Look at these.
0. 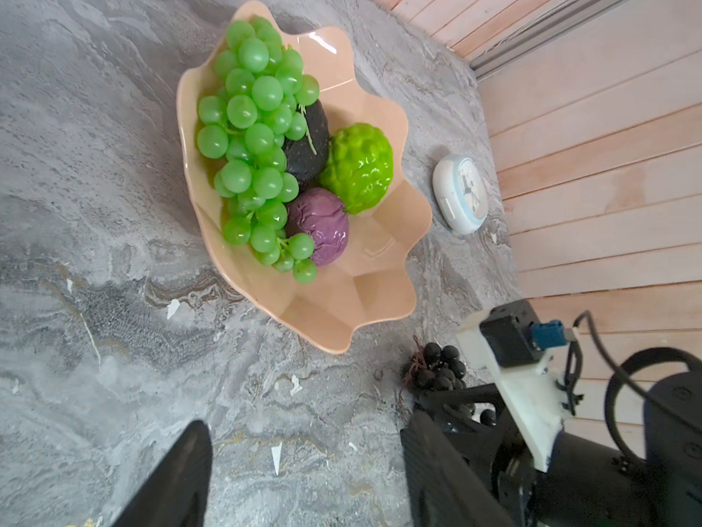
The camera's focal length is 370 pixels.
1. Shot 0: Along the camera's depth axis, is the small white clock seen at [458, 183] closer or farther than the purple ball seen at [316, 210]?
farther
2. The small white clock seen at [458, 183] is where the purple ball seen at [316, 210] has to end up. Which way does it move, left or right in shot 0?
right
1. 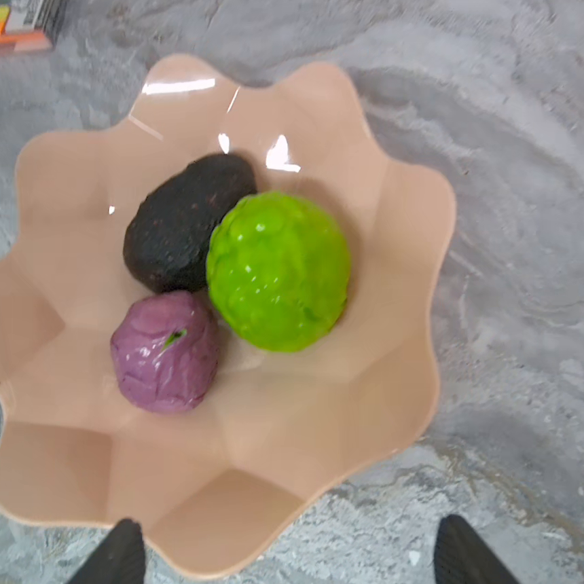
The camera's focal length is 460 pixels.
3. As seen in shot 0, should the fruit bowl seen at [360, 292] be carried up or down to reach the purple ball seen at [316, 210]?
up
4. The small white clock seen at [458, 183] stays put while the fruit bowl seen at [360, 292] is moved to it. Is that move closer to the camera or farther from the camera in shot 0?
farther
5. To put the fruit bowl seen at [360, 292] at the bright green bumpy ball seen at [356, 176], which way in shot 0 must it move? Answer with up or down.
up
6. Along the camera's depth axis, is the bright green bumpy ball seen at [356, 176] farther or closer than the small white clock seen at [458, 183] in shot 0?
closer
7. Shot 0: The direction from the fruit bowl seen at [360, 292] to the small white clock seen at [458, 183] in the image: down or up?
up
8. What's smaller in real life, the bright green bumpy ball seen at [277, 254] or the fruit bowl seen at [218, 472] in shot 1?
the bright green bumpy ball
